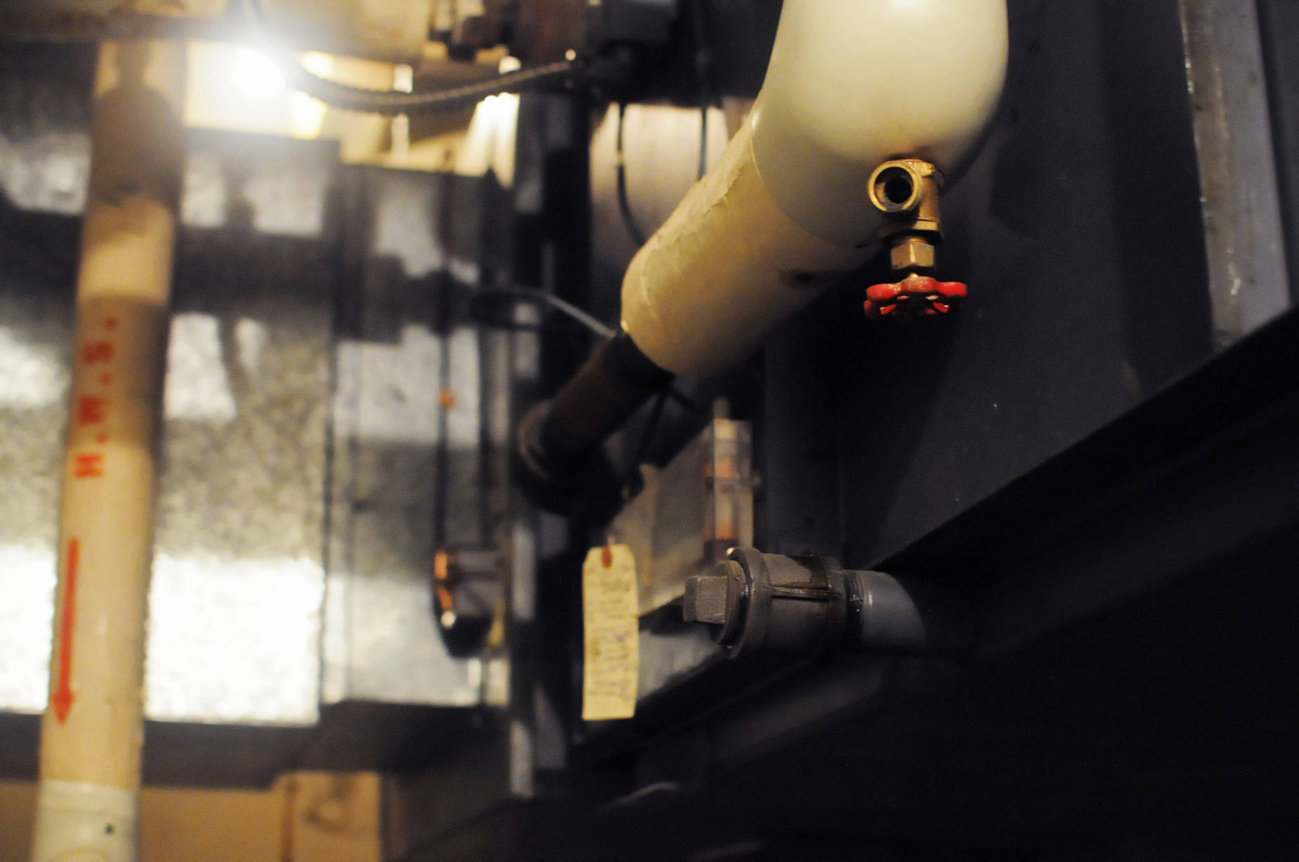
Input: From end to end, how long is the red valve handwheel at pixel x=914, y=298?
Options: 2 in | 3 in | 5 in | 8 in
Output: 2 in
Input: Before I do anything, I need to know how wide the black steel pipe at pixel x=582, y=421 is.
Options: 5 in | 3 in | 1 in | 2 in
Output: 2 in
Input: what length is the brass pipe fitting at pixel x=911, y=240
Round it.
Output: 3 in.
